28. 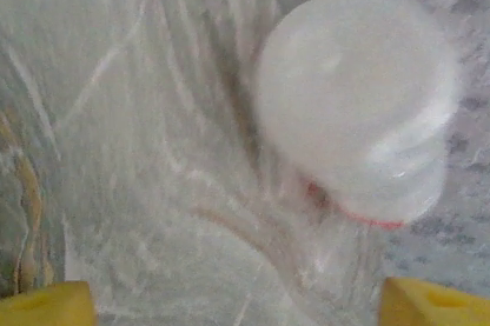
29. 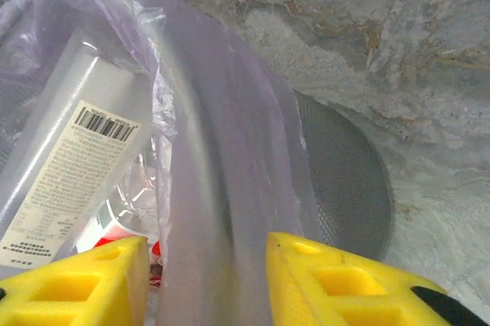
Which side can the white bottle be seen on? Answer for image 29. Left
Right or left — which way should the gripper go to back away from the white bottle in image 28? Left
